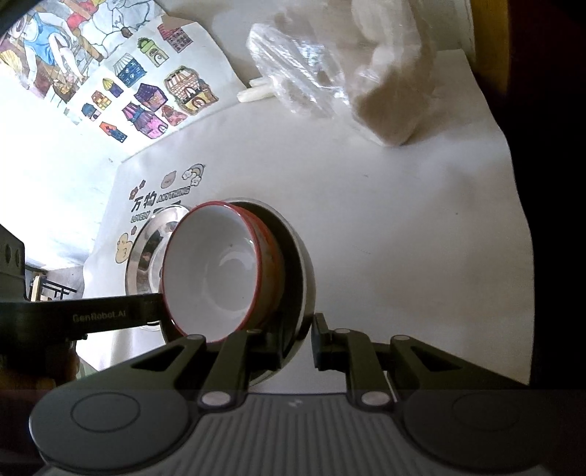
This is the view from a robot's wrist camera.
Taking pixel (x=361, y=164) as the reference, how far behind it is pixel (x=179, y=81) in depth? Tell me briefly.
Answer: The camera's distance to pixel (x=179, y=81) is greater than its distance to pixel (x=361, y=164) by 0.109 m.
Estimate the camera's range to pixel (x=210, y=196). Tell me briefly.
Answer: The camera is separated from pixel (x=210, y=196) by 0.358 m.
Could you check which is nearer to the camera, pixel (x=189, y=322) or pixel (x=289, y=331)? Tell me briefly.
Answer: Looking at pixel (x=189, y=322) and pixel (x=289, y=331), what sits nearer the lens is pixel (x=289, y=331).
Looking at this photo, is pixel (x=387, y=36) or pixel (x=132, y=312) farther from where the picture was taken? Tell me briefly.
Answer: When pixel (x=387, y=36) and pixel (x=132, y=312) are compared by camera distance, the farther is pixel (x=387, y=36).
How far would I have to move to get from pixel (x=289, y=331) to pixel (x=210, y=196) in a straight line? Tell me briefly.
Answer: The direct distance between pixel (x=289, y=331) and pixel (x=210, y=196) works out to 0.282 m.
